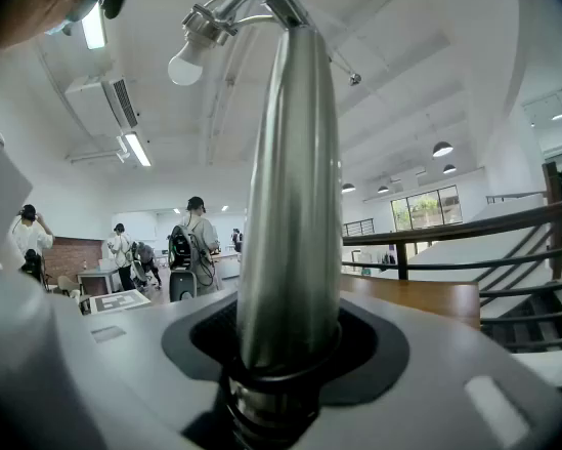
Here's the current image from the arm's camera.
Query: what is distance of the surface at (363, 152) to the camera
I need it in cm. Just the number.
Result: 453.7
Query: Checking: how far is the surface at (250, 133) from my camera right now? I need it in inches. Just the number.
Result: 133.2
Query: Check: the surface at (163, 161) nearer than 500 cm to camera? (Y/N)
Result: Y
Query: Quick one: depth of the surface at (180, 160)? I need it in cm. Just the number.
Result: 361.9
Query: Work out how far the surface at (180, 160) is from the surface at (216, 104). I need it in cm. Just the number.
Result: 237.4
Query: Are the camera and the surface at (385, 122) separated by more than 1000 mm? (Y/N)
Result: Y
